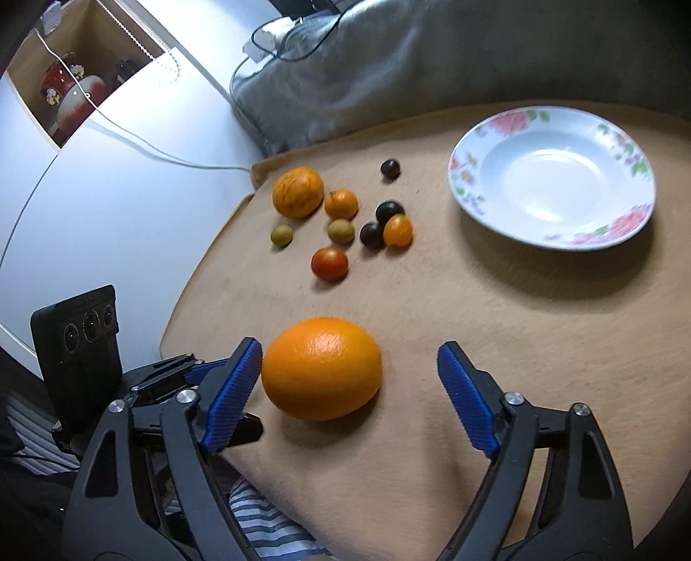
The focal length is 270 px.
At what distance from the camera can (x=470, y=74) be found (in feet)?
0.687

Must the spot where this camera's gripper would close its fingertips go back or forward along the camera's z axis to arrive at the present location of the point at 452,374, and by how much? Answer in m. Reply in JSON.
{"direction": "back", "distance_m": 0.035}

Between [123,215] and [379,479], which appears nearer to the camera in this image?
[379,479]

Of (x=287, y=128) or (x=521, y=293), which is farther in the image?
(x=287, y=128)

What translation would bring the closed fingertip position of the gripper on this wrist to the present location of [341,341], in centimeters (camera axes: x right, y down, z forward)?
(-0.4, 0.1, 1.0)

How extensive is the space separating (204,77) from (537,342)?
0.643 meters

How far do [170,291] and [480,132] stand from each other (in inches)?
20.50

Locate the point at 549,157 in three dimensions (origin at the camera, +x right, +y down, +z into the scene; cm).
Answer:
(18.0, -10.3, 17.0)

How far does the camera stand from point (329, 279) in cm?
23.5

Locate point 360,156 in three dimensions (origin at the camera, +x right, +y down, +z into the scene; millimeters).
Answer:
(18, -162, 347)

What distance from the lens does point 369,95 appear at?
290mm

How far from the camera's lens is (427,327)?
16.5 centimetres

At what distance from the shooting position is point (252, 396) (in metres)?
0.210

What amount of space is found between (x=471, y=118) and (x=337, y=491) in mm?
377

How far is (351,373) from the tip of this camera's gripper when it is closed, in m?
0.017

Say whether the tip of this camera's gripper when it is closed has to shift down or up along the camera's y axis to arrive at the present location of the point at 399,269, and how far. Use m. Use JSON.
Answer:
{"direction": "up", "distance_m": 0.039}

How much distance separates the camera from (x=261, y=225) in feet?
1.311

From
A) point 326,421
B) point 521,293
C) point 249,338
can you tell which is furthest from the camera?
point 326,421

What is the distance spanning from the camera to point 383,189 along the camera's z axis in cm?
28.1

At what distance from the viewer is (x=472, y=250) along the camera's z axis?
0.179 meters

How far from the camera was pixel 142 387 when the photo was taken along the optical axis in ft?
0.451

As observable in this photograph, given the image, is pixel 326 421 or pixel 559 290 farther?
pixel 326 421

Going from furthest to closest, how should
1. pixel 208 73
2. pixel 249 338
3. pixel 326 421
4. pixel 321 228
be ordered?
pixel 208 73
pixel 321 228
pixel 326 421
pixel 249 338

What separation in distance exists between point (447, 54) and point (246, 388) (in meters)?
0.336

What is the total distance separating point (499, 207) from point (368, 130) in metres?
0.261

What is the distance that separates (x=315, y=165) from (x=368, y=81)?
0.556 ft

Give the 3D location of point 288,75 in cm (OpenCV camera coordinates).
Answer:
(-9.2, -30.7, 32.3)
